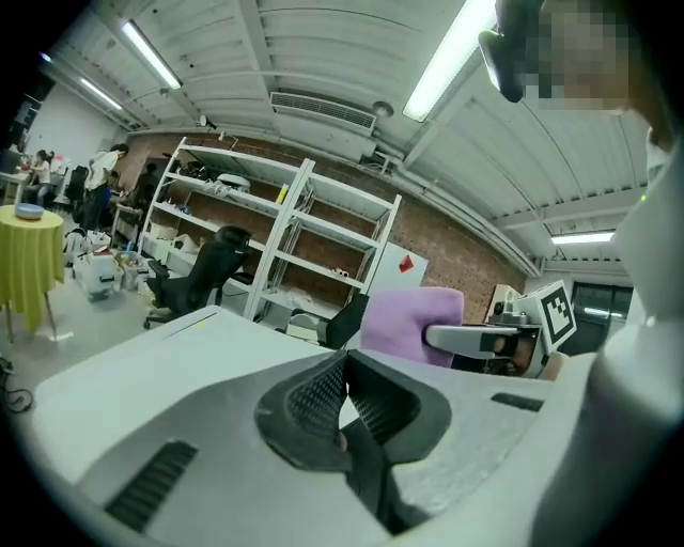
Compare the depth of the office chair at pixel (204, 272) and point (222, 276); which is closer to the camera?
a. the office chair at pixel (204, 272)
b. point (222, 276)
a. the office chair at pixel (204, 272)
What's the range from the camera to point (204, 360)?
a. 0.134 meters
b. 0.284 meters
b. 0.284 meters
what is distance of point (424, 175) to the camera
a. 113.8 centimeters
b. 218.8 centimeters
b. 218.8 centimeters
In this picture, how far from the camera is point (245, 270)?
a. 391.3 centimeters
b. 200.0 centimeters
b. 200.0 centimeters
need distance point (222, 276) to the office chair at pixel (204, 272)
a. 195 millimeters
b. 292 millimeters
a. 195 millimeters
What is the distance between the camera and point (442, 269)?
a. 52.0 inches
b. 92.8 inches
b. 92.8 inches
